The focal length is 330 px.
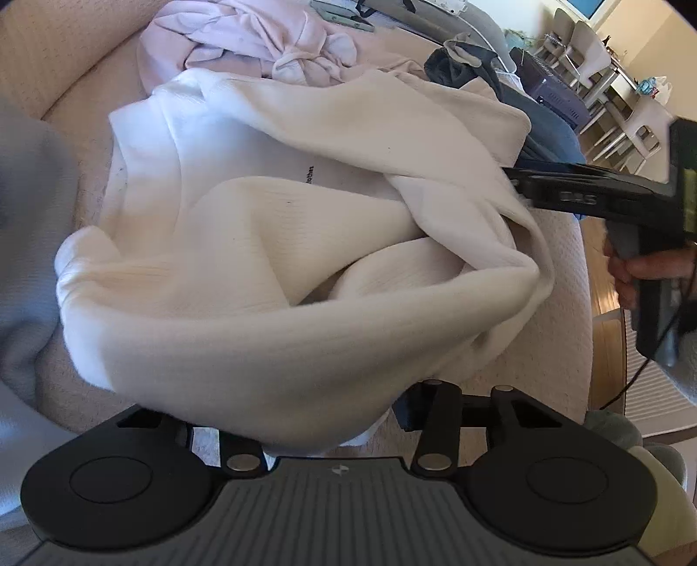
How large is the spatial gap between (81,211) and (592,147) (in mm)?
3145

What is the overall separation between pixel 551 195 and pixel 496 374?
5.13 inches

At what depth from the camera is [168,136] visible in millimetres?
186

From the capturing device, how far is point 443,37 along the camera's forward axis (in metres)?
0.430

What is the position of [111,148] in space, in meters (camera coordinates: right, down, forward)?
(-0.166, -0.104, 0.178)

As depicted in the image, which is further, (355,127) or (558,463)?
(355,127)

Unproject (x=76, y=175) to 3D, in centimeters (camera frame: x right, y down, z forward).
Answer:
(-17.7, -7.8, 15.6)

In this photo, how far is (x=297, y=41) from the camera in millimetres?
233

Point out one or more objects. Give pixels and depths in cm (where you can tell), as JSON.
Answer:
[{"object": "crumpled sweater", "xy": [270, 261]}, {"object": "beige sofa", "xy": [562, 279], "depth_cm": 27.0}]

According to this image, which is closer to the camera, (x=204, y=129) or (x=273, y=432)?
(x=273, y=432)

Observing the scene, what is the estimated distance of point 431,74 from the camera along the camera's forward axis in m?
0.308

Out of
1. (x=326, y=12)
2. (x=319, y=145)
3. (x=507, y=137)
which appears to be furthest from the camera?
(x=326, y=12)

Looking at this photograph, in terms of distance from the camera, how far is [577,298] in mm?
273

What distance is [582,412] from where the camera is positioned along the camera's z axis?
0.240m

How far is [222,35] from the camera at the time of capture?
19.8 cm

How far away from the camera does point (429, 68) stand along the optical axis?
0.309 m

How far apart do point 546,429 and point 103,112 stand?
31.7 centimetres

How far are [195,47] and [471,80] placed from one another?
0.254 m
